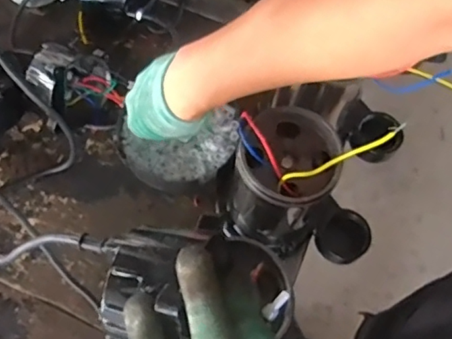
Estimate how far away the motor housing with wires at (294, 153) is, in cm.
53.6
